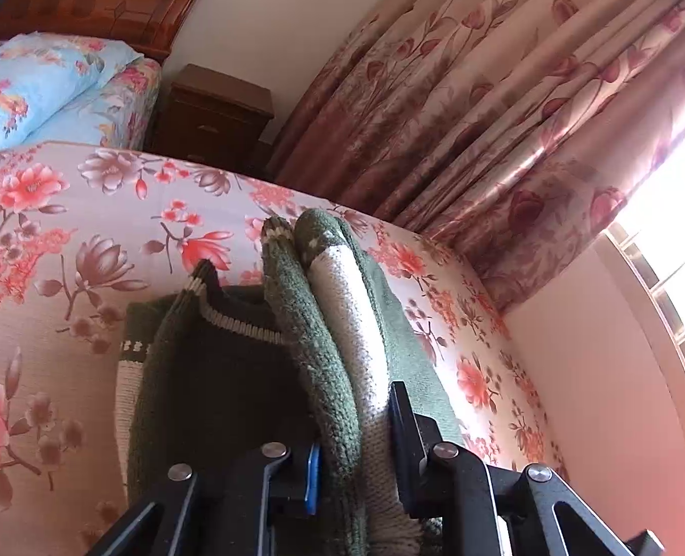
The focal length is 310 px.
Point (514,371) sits 0.474 m from the camera.
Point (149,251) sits 0.223 m from the camera.
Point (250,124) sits 1.139 m from the camera.
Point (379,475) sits 0.087 m from the camera.
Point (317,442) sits 0.085 m from the camera.
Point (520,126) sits 0.459 m from the camera.
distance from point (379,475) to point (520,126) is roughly 0.600 m
